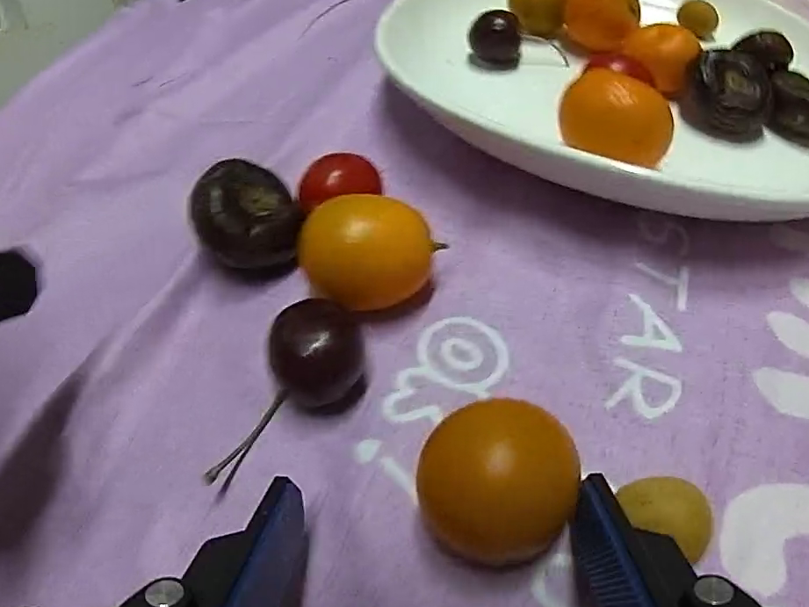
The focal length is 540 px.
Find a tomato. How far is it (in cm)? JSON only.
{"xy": [340, 173], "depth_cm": 17.2}
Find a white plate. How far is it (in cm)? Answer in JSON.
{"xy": [711, 193], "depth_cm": 13.8}
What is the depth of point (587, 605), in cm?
11.4
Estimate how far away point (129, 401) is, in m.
0.153
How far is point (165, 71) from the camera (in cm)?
29.5
